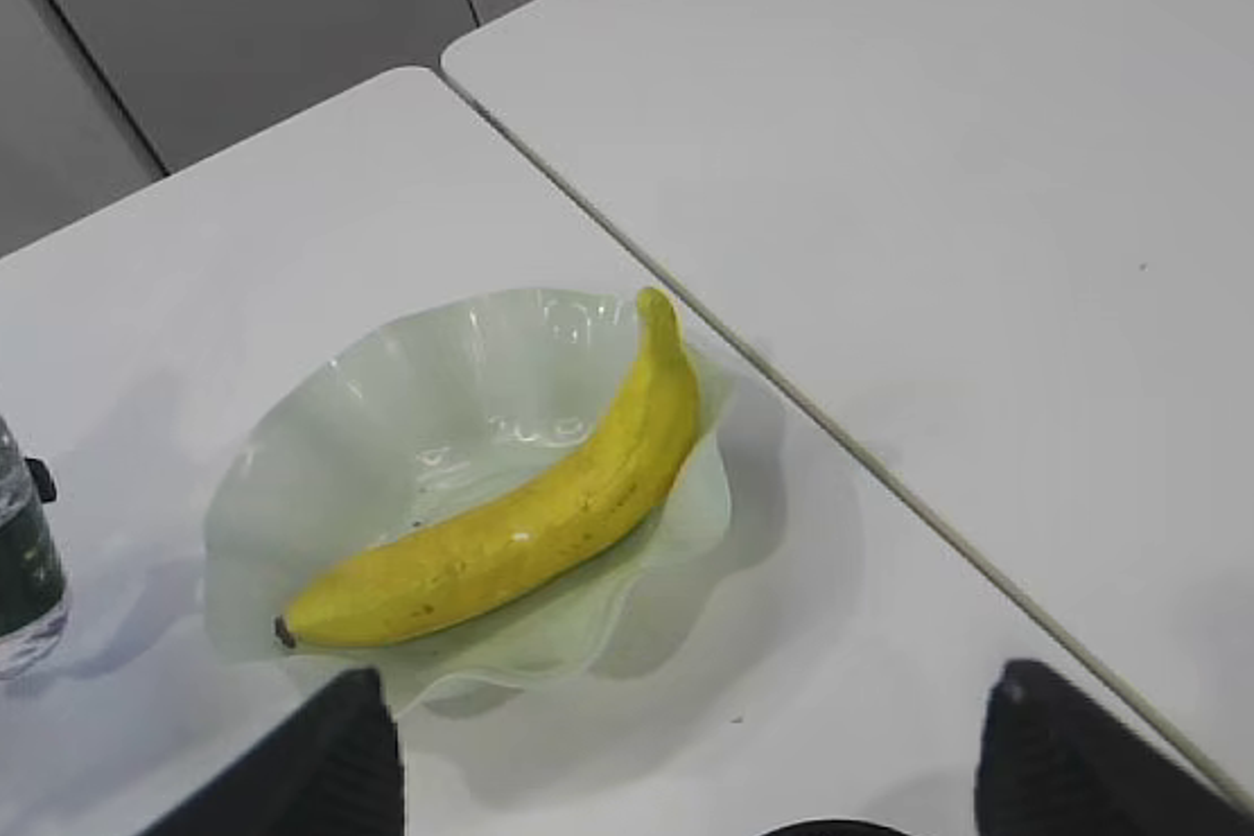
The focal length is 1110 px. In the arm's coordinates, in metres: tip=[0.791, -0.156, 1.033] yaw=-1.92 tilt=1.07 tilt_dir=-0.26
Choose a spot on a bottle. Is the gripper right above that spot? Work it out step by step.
Bottle: pixel (16, 597)
Where the gripper would land: below the picture
Error right in the picture ≈ -0.260 m
Error up in the picture ≈ 0.147 m
Picture right, in the arm's axes = (cos(yaw), sin(yaw)) = (cos(-1.92), sin(-1.92)) = (-0.342, -0.940)
Picture up, in the arm's axes = (-sin(yaw), cos(yaw)) = (0.940, -0.342)
Move = error right × picture right + error up × picture up = -0.260 × (-0.342, -0.940) + 0.147 × (0.940, -0.342) = (0.227, 0.194) m
Goal = tip + move = (0.791, -0.156) + (0.227, 0.194) = (1.018, 0.038) m
Length of the move = √(0.227² + 0.194²) = 0.299 m
Lined up (within 0.02 m)? 0.299 ≥ 0.02, so no
